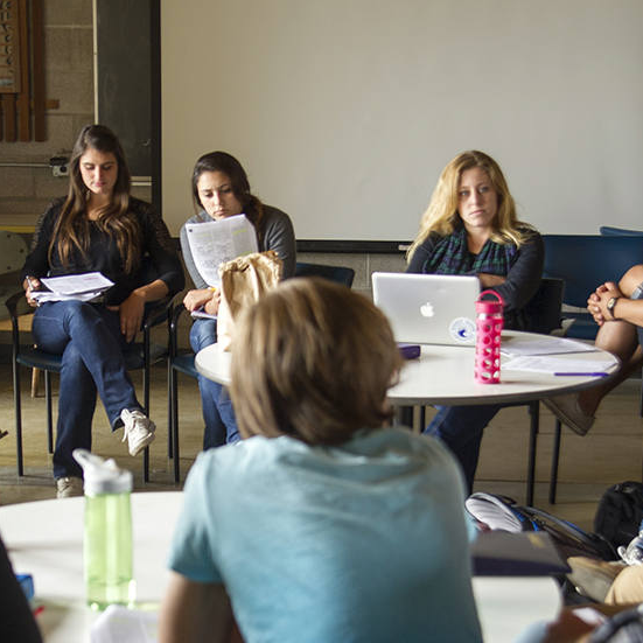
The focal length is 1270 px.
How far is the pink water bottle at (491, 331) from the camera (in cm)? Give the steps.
Edge pixels: (491, 289), (488, 384)
Real span ≈ 26.8 cm
Apparent span = √((491 − 488)² + (384 − 289)²) = 95 px
Distance from the camera = focal length × real span ÷ apparent span = 1270 × 26.8 ÷ 95 = 358.3 cm
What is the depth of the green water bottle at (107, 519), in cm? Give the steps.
Edge pixels: (86, 450), (102, 609)
Real span ≈ 23.9 cm
Apparent span = √((102 − 86)² + (609 − 450)²) = 160 px
Distance from the camera = focal length × real span ÷ apparent span = 1270 × 23.9 ÷ 160 = 189.7 cm
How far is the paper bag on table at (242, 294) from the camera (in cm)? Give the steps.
Edge pixels: (280, 260), (218, 342)
Real span ≈ 30.9 cm
Apparent span = √((280 − 218)² + (342 − 260)²) = 103 px
Distance from the camera = focal length × real span ÷ apparent span = 1270 × 30.9 ÷ 103 = 381.0 cm
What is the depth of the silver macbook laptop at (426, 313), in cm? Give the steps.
Edge pixels: (375, 305), (476, 311)
Real span ≈ 31.8 cm
Apparent span = √((476 − 375)² + (311 − 305)²) = 101 px
Distance from the camera = focal length × real span ÷ apparent span = 1270 × 31.8 ÷ 101 = 399.9 cm
